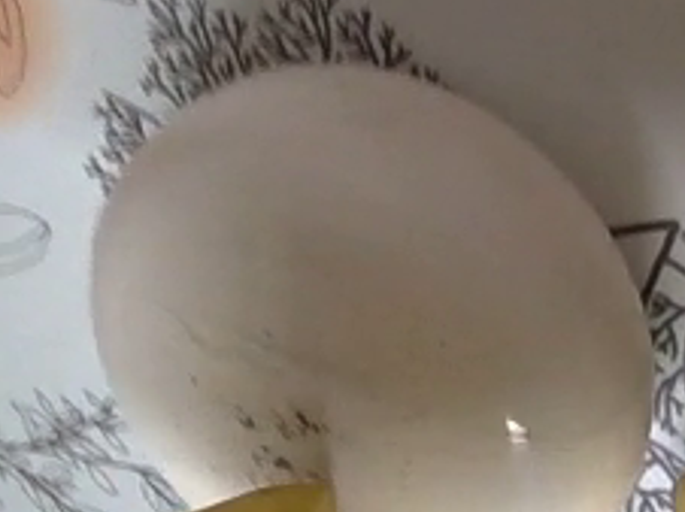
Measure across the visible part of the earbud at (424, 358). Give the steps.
Actual span: about 4.8 cm
Endpoints: (122, 178), (635, 484)
Apparent span = sqrt((635 - 122)^2 + (484 - 178)^2) = 597 px
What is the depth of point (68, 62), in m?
0.12
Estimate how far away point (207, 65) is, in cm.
10.9
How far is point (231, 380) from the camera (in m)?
0.09
